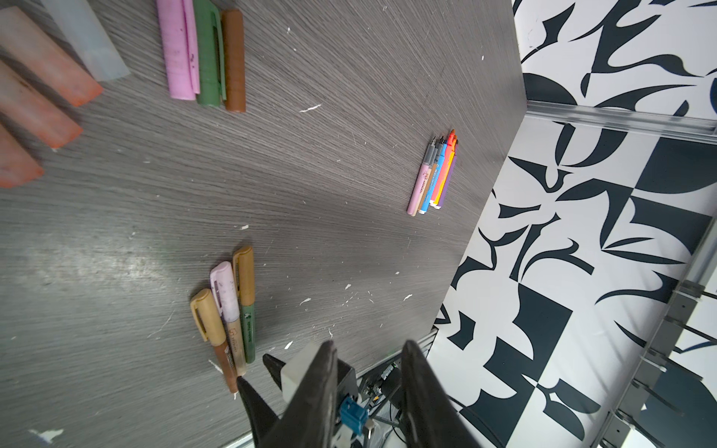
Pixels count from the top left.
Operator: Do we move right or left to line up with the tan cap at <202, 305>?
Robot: From what I can see, left.
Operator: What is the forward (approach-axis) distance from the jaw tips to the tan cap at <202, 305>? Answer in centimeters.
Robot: Approximately 9.3 centimeters.
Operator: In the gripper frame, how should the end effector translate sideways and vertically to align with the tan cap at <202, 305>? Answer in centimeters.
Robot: It's 13.6 centimeters to the left and 7.0 centimeters down in the gripper's frame.
